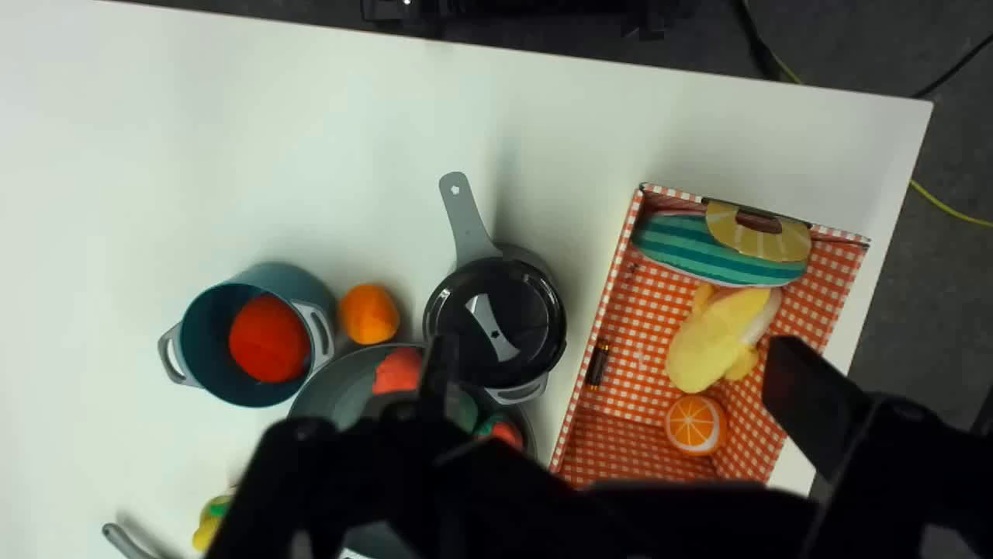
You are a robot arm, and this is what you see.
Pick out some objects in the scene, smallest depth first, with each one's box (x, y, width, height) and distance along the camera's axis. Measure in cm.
- teal striped plush toy: [632, 214, 175, 73], 43.5 cm
- gray utensil: [439, 172, 64, 95], 45.5 cm
- orange fruit toy: [228, 295, 82, 88], 48.1 cm
- yellow plush toy: [666, 283, 115, 111], 48.2 cm
- teal toy pot: [157, 262, 178, 146], 49.1 cm
- orange fruit toy: [339, 284, 61, 61], 50.8 cm
- orange fruit toy: [665, 395, 63, 61], 52.0 cm
- red checkered box: [551, 184, 318, 303], 54.9 cm

